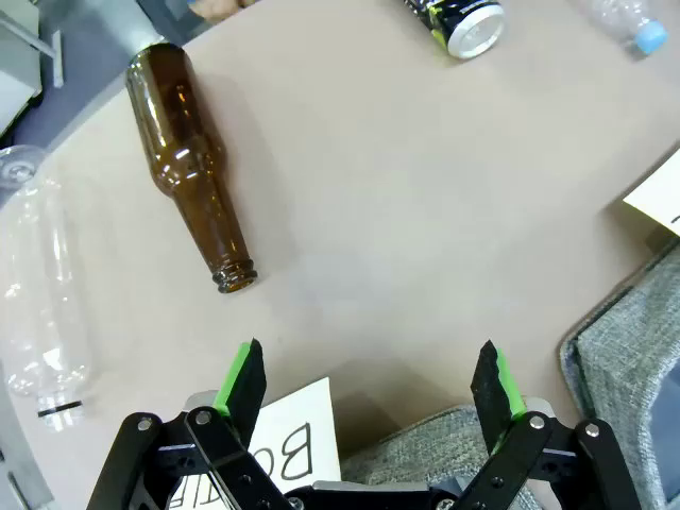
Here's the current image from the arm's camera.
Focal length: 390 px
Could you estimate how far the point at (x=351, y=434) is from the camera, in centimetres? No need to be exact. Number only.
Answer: 24
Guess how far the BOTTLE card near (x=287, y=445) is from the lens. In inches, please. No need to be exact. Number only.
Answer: 8
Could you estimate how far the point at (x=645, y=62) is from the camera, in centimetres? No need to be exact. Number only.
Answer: 22
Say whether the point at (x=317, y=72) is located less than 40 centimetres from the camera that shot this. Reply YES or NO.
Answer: YES.
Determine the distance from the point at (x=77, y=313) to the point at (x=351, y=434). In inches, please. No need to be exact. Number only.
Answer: 10
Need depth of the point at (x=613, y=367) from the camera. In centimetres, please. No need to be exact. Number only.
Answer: 16
